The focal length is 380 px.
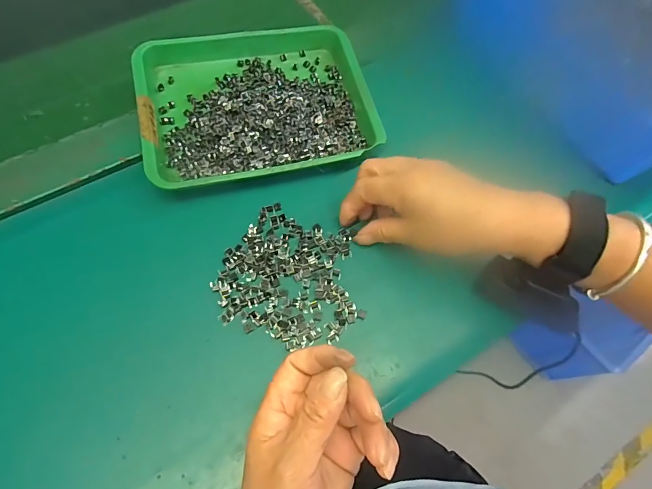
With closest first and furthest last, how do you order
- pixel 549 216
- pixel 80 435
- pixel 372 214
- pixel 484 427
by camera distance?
pixel 549 216, pixel 372 214, pixel 80 435, pixel 484 427

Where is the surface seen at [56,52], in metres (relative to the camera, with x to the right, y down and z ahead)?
(-0.292, -0.207, 0.404)

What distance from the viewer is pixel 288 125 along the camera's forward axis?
353 mm

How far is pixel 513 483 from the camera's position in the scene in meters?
0.93

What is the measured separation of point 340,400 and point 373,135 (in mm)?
243

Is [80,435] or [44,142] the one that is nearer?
[44,142]

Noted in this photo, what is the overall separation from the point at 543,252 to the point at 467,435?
879mm

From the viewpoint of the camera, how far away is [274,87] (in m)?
0.38

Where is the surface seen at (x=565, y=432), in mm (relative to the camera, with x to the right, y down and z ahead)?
(607, 479, 986)

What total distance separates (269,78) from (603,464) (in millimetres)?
1166

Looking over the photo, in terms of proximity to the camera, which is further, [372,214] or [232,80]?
[232,80]

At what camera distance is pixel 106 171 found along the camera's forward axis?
342 mm

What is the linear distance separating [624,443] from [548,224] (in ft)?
3.51

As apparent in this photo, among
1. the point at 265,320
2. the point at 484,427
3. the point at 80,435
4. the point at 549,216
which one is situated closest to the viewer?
the point at 549,216

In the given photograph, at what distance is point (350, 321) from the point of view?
0.973 feet

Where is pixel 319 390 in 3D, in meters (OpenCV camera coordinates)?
(-0.004, 0.085, 0.221)

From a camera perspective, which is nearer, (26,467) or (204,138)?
(204,138)

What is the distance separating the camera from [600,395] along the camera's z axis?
101.1cm

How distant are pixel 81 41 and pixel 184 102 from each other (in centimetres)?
16.4

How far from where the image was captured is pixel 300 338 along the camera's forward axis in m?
0.29

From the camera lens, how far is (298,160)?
1.116 ft

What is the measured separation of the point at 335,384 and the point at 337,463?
57 millimetres

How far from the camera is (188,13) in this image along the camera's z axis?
0.46m
